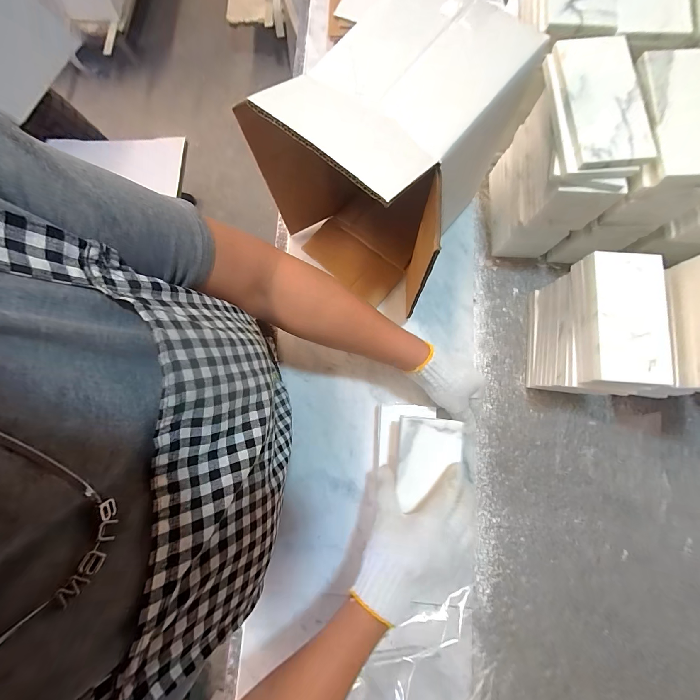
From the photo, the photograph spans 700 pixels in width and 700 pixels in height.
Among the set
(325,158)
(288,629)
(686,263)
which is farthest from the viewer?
(288,629)

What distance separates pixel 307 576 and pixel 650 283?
0.569 m

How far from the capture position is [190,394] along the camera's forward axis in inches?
6.91

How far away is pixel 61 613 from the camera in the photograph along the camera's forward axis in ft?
0.416

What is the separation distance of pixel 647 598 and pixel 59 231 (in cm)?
72.3

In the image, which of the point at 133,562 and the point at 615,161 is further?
the point at 615,161

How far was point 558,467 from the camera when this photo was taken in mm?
449

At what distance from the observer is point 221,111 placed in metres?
1.642

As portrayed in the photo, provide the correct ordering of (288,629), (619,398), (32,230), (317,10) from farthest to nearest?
(317,10) → (619,398) → (288,629) → (32,230)

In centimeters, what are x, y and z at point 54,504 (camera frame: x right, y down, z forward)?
(-12.5, 6.6, 13.0)

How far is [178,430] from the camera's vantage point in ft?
0.585

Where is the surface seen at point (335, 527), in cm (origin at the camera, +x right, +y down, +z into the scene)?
(-2.1, 25.2, 43.7)

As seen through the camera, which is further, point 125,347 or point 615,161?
point 615,161

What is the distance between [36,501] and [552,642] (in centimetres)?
59.7

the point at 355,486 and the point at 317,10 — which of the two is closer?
the point at 355,486

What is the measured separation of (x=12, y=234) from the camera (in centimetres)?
13.5

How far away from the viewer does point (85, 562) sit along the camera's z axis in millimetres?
135

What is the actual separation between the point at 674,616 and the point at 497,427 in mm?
326

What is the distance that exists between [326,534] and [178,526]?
320 mm

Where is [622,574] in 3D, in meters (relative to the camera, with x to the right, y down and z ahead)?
(0.373, 0.308, 0.421)

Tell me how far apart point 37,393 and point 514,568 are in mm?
550

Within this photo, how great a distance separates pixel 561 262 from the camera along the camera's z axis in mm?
495

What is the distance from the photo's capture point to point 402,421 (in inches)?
14.36
